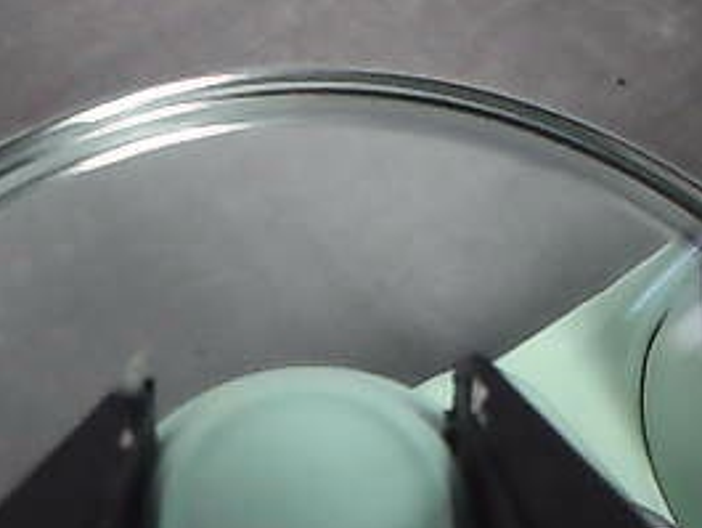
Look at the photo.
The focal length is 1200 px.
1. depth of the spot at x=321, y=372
approx. 0.109 metres
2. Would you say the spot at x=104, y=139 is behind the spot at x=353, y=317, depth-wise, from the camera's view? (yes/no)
no
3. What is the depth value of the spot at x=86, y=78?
approx. 0.540 metres
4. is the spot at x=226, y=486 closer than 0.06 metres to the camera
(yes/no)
no
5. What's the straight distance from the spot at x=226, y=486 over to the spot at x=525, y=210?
approx. 0.381 metres
